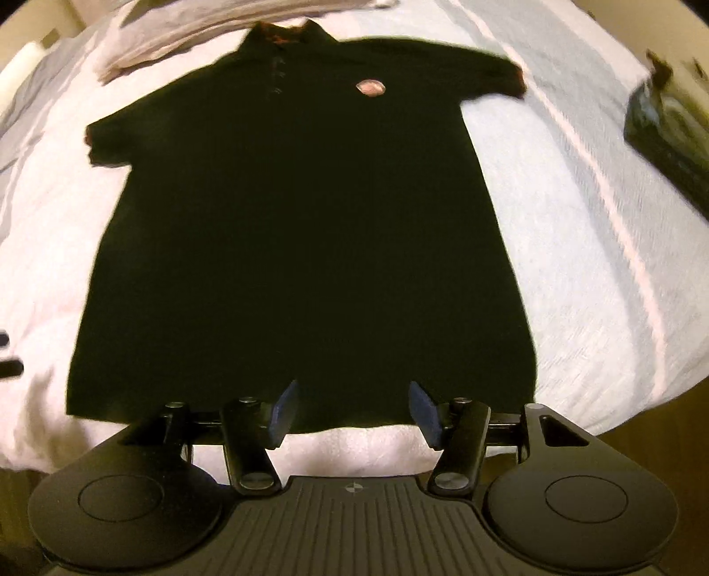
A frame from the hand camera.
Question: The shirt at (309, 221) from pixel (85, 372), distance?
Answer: The distance is about 279 millimeters.

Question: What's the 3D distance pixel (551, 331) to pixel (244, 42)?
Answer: Close to 572 millimeters.

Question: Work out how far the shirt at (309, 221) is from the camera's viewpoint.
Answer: Maybe 294 millimeters.

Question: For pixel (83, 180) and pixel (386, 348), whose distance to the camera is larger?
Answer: Looks like pixel (83, 180).

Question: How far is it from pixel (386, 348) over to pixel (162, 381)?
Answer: roughly 195 millimeters

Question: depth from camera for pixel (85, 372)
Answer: Somewhere near 259 millimeters.

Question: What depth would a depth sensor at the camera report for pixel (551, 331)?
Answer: Pixel (551, 331) sits about 261 millimeters away.

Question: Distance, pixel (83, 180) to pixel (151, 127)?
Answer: roughly 130 millimeters

